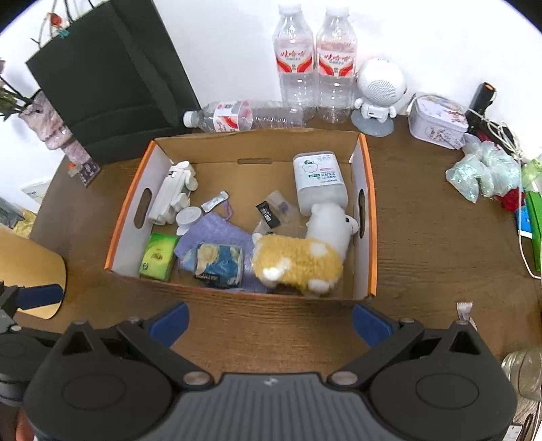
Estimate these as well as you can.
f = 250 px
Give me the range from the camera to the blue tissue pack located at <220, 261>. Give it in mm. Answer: The depth at the blue tissue pack located at <220, 261> is 311mm.
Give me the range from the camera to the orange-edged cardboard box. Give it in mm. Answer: The depth at the orange-edged cardboard box is 275mm.
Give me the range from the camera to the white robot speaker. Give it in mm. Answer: The depth at the white robot speaker is 311mm.
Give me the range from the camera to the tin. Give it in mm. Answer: The depth at the tin is 337mm.
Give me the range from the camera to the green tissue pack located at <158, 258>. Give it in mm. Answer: The depth at the green tissue pack located at <158, 258> is 344mm.
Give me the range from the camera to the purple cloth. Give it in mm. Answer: The depth at the purple cloth is 345mm.
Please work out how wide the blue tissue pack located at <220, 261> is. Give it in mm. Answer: The physical width of the blue tissue pack located at <220, 261> comes out to 51mm.
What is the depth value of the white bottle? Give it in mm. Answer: Along the camera's viewing axis, the white bottle is 323mm out.
